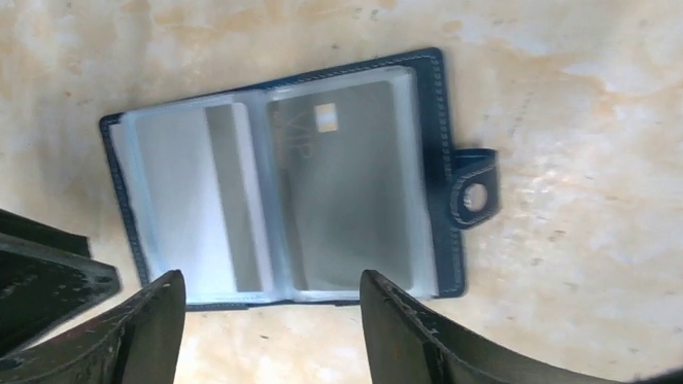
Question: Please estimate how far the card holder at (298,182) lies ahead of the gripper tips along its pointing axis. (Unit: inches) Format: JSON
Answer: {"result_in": 2.1}

